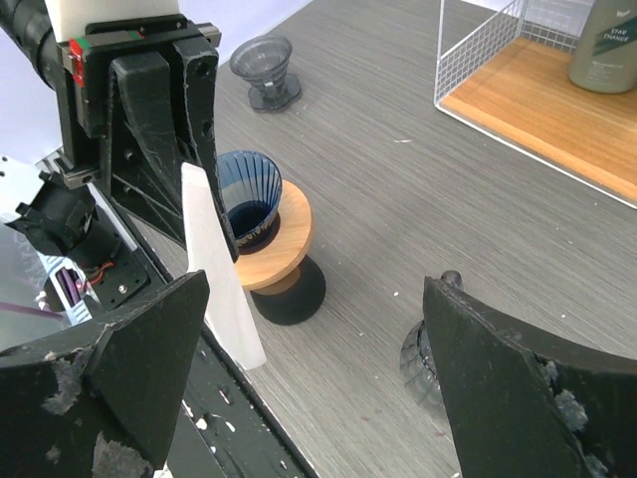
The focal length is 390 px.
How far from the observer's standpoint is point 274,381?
0.429 meters

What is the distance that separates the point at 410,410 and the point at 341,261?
0.187 m

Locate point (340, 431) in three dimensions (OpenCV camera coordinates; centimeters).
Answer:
(2.1, 19.4, 38.9)

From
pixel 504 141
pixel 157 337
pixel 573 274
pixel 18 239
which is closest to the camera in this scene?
pixel 157 337

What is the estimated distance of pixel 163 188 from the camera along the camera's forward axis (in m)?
0.216

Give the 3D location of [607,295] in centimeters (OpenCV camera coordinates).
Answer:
(30.0, 5.9, 40.2)

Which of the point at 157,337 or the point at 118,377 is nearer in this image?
the point at 118,377

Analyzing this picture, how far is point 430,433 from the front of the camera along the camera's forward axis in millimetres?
372

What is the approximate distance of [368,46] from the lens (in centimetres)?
70.1

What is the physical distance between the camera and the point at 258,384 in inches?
16.94

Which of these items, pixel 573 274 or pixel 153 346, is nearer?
pixel 153 346

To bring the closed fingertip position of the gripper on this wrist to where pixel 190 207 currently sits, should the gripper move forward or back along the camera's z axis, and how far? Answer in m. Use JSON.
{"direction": "forward", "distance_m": 0.041}

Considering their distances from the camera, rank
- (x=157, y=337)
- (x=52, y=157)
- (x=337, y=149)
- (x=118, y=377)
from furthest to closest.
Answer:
(x=52, y=157)
(x=337, y=149)
(x=157, y=337)
(x=118, y=377)

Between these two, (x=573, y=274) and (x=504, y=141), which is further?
(x=504, y=141)

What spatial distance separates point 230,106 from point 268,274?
0.465 meters

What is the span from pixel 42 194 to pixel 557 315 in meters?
0.584

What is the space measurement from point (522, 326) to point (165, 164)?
0.559ft

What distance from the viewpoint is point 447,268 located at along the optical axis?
0.454 metres

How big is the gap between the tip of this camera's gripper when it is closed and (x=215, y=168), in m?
0.104

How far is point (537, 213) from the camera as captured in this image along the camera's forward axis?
46.5 cm

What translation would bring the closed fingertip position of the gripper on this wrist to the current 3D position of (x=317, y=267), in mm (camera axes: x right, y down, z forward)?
(-1, 17, 328)

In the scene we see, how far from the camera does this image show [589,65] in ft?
1.645

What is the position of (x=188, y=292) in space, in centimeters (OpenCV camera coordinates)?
(-4.4, 1.8, 13.1)

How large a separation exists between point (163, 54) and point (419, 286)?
14.10 inches

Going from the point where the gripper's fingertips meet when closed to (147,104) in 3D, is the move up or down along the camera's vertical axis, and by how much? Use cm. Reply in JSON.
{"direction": "up", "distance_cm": 7.9}

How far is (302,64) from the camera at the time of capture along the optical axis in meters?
0.714

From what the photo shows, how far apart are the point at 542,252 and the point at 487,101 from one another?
24.5cm
